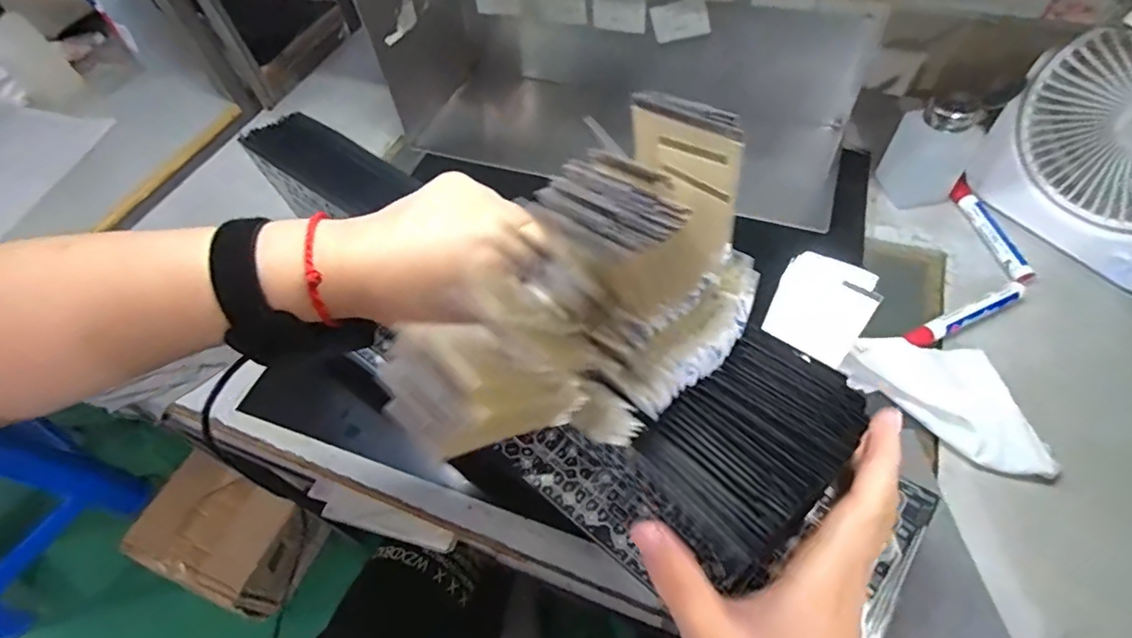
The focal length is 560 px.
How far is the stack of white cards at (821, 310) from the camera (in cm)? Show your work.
Edge pixels: (847, 263), (801, 352)
Actual size across the line of sight ≈ 6.8 cm
Size in the image = √((847 - 801)² + (352 - 263)²) = 100 px
Depth = focal length · actual size / size in the image = 560 · 6.8 / 100 = 38.1 cm
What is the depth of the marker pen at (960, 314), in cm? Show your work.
Edge pixels: (911, 343), (1024, 285)
Actual size across the line of sight ≈ 10.6 cm
Size in the image = √((1024 - 911)² + (343 - 285)²) = 127 px
Depth = focal length · actual size / size in the image = 560 · 10.6 / 127 = 46.7 cm
